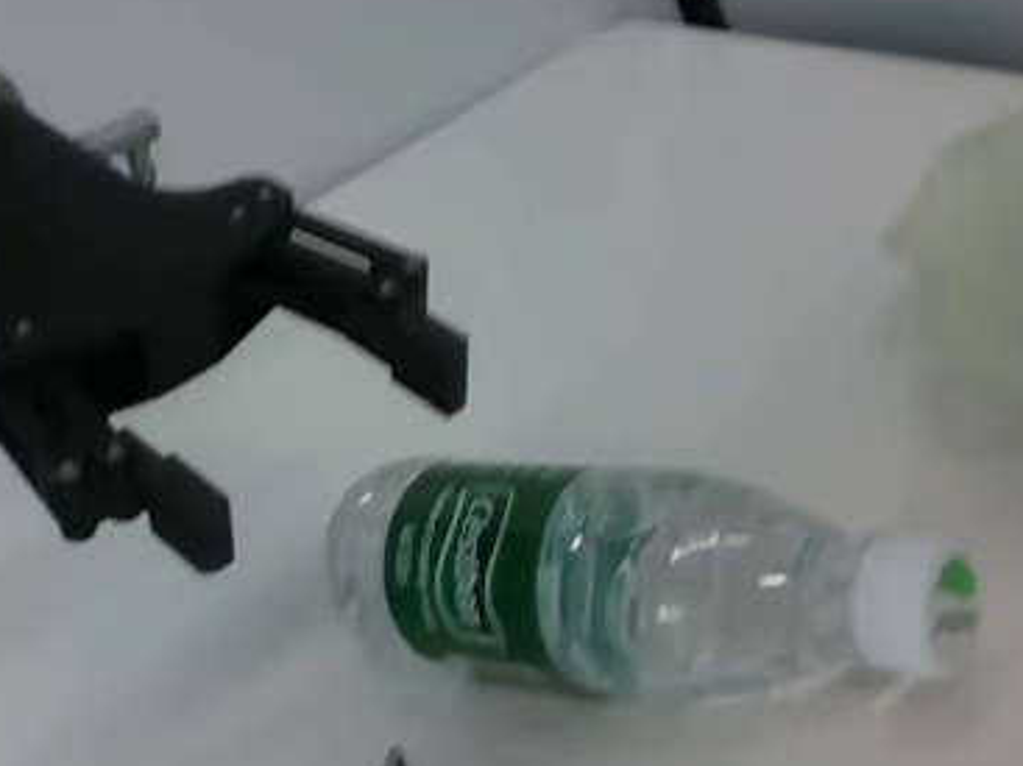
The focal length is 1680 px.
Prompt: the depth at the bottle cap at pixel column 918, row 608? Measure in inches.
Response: About 14.8 in.

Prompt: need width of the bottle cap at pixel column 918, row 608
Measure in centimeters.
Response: It measures about 2.8 cm.

